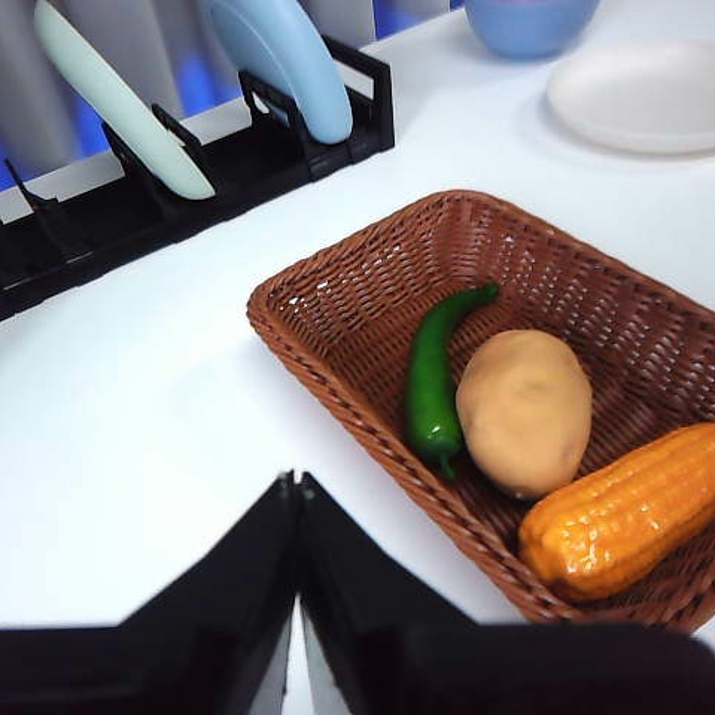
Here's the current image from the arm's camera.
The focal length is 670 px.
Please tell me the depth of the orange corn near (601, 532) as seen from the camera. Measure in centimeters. approx. 29.4 centimeters
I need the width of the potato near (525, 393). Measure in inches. approx. 2.5 inches
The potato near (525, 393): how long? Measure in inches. approx. 3.7 inches
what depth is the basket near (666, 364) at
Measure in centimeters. approx. 38.4 centimeters
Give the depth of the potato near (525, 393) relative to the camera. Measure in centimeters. approx. 33.5 centimeters
